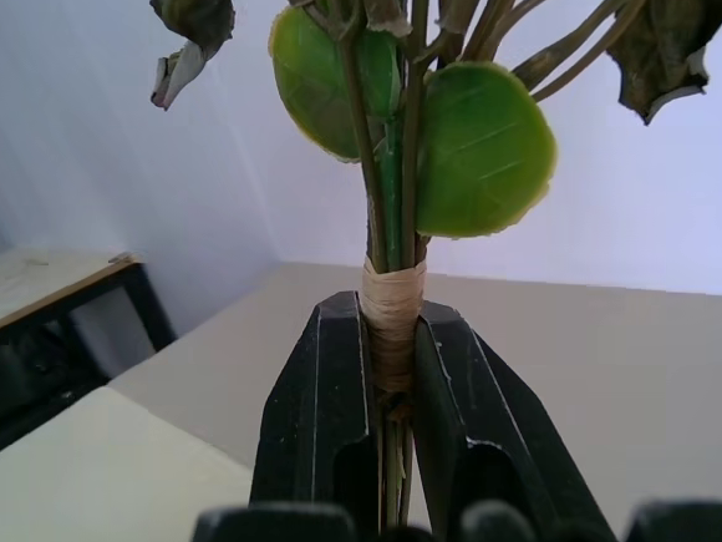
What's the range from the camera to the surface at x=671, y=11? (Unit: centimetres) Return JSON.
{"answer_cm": 8.3}
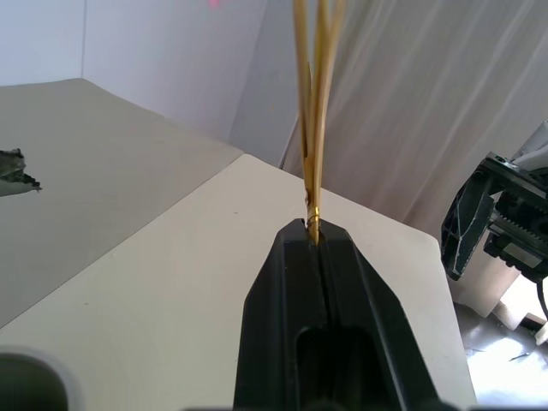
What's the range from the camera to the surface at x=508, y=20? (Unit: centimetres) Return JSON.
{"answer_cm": 117.8}
